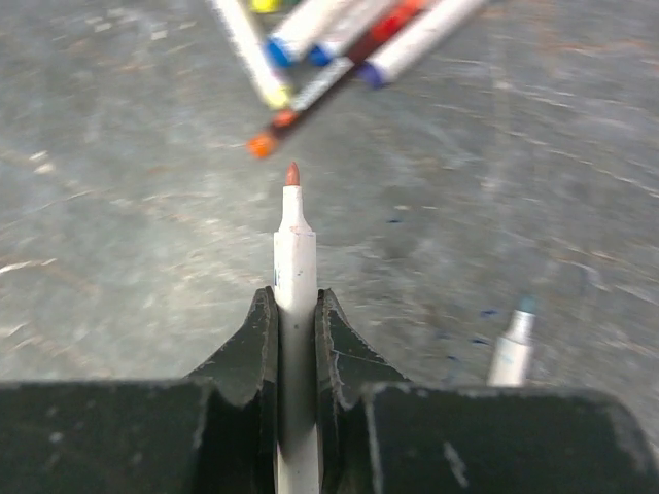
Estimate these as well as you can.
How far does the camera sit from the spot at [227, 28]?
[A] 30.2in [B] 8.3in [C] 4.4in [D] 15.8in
[B]
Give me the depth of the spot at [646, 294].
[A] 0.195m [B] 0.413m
[A]
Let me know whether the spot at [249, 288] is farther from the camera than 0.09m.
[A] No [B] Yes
[B]
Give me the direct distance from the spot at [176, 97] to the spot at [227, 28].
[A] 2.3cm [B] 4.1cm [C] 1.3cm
[B]
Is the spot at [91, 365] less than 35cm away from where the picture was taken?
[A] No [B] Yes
[B]
